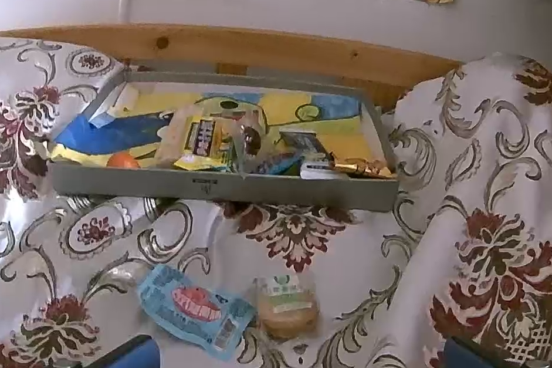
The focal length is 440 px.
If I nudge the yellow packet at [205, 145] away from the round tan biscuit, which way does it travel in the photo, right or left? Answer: Left.
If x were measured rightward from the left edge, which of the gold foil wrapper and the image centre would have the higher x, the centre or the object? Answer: The object.
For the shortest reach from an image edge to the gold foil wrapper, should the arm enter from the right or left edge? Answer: Right.
